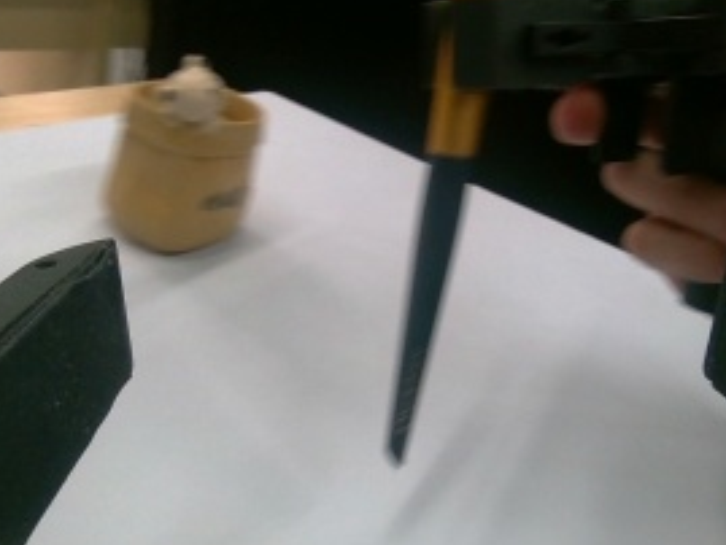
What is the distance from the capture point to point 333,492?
227 mm

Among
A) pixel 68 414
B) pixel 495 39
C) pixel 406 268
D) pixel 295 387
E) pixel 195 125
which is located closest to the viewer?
pixel 68 414

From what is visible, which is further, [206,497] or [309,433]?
[309,433]

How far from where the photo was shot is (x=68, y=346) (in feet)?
0.245

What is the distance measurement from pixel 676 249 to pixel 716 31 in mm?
75

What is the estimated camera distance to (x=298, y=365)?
28.1cm

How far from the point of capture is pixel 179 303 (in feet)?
0.966

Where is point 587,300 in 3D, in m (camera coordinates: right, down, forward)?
(0.159, 0.020, 0.420)

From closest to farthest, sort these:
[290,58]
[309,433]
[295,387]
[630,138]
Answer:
[630,138]
[309,433]
[295,387]
[290,58]

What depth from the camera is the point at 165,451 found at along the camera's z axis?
8.70 inches

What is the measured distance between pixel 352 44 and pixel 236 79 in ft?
1.384

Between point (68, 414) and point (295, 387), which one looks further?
point (295, 387)

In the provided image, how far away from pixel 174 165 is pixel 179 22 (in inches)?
54.00

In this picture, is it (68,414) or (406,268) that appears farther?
(406,268)

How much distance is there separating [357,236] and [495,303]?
104mm

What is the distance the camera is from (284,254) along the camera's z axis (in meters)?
0.362

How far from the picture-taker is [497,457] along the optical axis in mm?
268

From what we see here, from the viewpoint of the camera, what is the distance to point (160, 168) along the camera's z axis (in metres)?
0.303

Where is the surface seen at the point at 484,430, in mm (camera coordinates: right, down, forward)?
(57, 75, 280)

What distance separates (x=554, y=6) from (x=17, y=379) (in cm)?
14.6

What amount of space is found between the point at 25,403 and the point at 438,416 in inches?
9.15

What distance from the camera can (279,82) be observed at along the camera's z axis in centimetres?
122.4

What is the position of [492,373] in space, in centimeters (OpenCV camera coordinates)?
(7.0, 5.5, 32.0)
